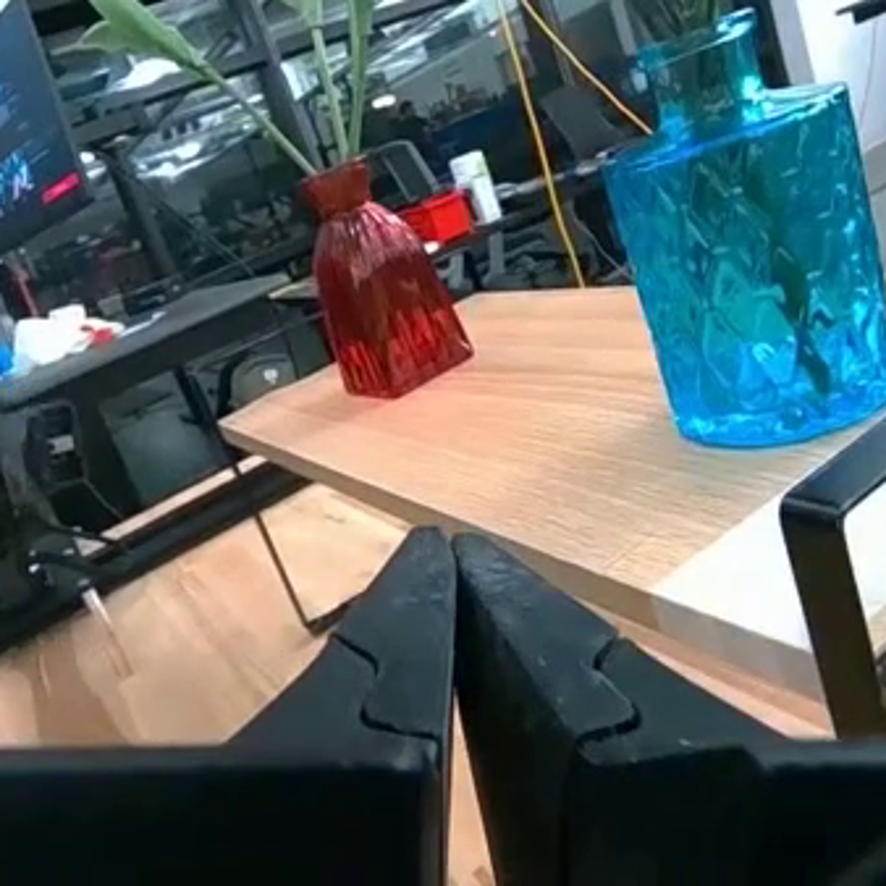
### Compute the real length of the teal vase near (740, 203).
Estimated 0.110 meters.

